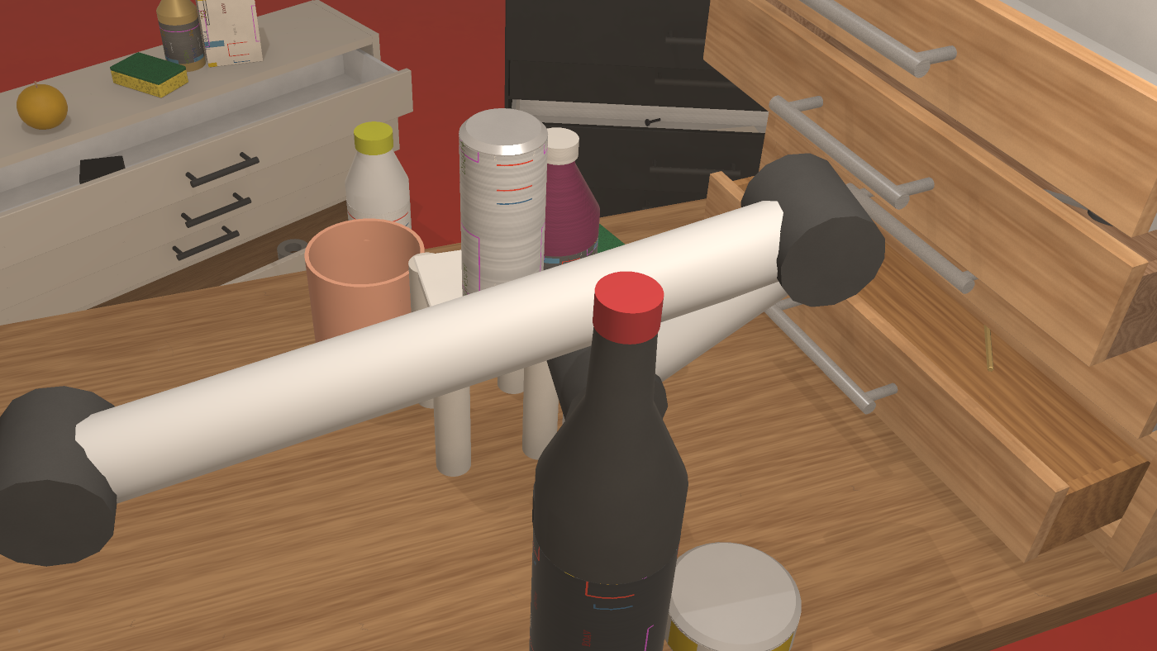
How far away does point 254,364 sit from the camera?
597 mm

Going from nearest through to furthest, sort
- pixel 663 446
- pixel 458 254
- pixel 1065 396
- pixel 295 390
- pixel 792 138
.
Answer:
pixel 663 446 → pixel 295 390 → pixel 458 254 → pixel 1065 396 → pixel 792 138

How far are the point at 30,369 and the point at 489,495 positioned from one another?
378 millimetres

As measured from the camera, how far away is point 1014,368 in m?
0.902

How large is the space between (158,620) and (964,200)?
0.556 metres

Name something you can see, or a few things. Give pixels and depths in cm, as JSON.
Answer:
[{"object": "bottle", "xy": [610, 491], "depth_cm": 52.7}]

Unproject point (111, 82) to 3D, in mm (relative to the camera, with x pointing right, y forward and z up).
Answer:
(-765, 1863, 399)

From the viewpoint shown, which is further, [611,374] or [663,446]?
[663,446]

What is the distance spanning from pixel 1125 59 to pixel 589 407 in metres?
0.452

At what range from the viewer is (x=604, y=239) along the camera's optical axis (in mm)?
994

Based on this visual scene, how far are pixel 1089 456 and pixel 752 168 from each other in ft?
4.307

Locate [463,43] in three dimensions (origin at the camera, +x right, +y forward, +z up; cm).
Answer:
(-32.5, 319.9, 79.5)

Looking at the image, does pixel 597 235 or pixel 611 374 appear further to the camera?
pixel 597 235

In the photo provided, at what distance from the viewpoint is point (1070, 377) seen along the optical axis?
2.468ft

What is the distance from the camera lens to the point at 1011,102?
2.015ft

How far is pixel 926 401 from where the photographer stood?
796 millimetres

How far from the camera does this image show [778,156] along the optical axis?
1.020 m

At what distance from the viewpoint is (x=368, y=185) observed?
892 mm
